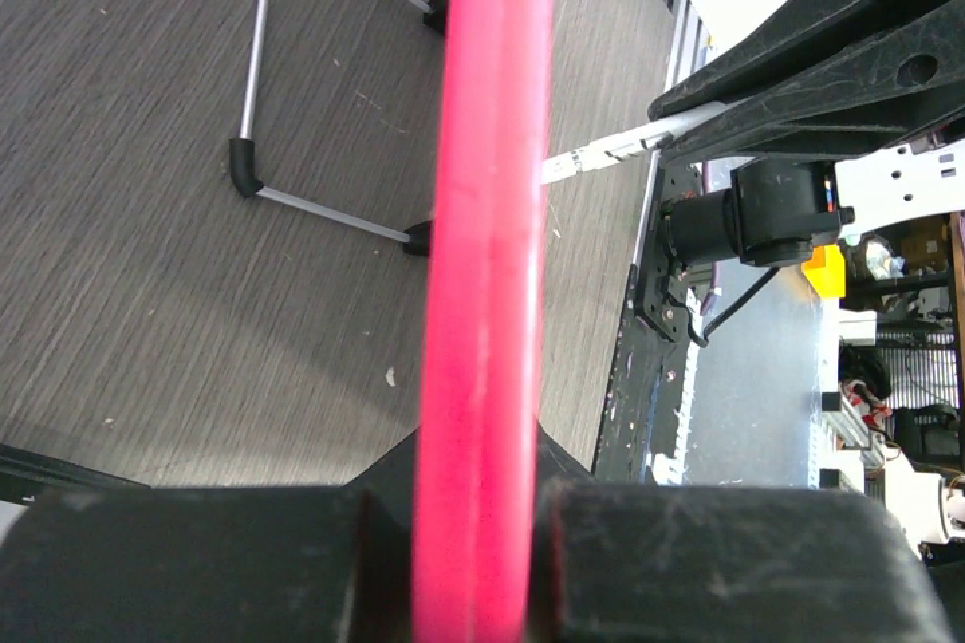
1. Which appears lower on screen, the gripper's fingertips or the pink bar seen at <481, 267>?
the gripper's fingertips
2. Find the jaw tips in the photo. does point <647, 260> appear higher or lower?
higher
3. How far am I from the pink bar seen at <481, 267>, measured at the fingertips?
about 10.7 centimetres
